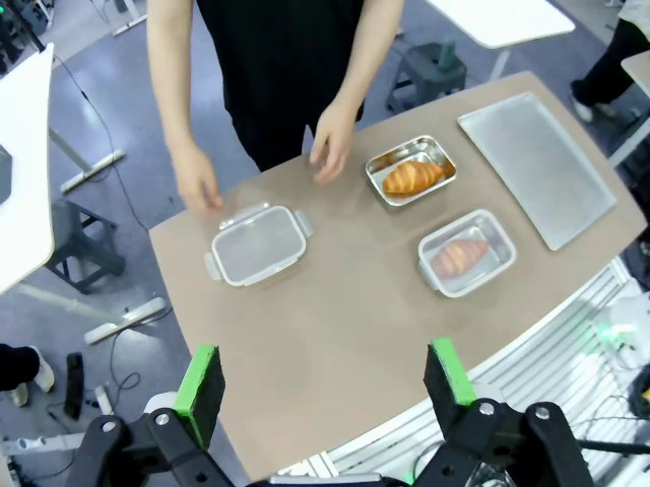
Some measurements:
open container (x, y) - (411,170)
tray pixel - (537,163)
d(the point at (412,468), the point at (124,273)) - 1.616 meters
